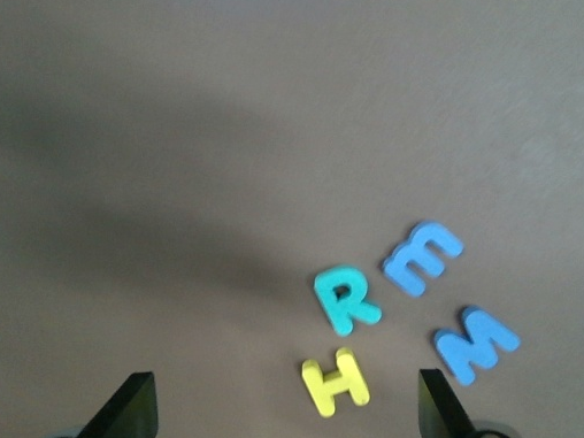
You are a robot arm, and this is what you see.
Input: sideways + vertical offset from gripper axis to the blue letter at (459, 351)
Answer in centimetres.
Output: Right by 8.7 cm and down by 2.2 cm
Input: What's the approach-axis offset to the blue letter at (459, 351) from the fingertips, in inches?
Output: 2.8 in
